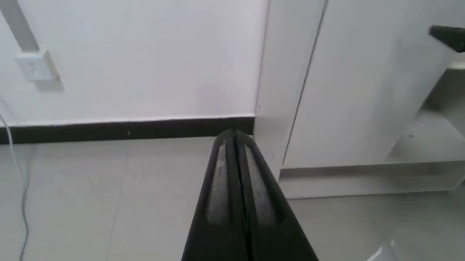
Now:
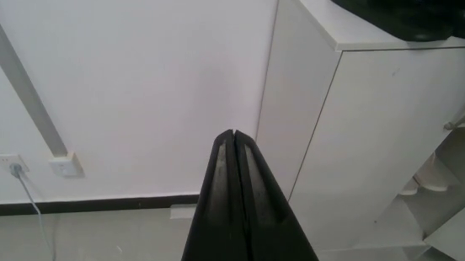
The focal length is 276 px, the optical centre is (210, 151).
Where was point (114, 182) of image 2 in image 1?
[97, 98]
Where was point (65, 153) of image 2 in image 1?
[35, 49]
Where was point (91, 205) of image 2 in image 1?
[72, 132]
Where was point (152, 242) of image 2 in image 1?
[141, 172]
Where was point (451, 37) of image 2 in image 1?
out of view
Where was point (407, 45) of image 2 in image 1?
out of view
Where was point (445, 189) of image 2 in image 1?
out of view
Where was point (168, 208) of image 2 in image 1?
[162, 139]
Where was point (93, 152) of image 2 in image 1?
[70, 50]
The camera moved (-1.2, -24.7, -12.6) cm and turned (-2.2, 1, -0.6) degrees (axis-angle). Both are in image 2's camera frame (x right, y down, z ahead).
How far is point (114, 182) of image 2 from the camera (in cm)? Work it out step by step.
Same point in image 1: (97, 98)
Lens distortion: small
With the camera's turn undone = (97, 98) rotated by (2.2, -1, 0.6) degrees = (91, 85)
Disparity in y = 85 − 182 = -97 px
Pixels from centre = 85 − 151 = -66 px
Depth = (focal length × move down − pixels from centre × move ahead) ÷ disparity = (276 × (-24.7) − (-66) × (-12.6)) ÷ (-97) = (-6817.2 − 831.6) ÷ (-97) = -7648.8 ÷ (-97) = 78.9 cm
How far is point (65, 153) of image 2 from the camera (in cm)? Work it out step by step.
Same point in image 1: (35, 49)
Lens distortion: small
With the camera's turn undone = (35, 49) rotated by (2.2, -1, 0.6) degrees = (27, 34)
Disparity in y = 34 − 153 = -119 px
Pixels from centre = 34 − 151 = -117 px
Depth = (focal length × move down − pixels from centre × move ahead) ÷ disparity = (276 × (-24.7) − (-117) × (-12.6)) ÷ (-119) = (-6817.2 − 1474.2) ÷ (-119) = -8291.4 ÷ (-119) = 69.7 cm
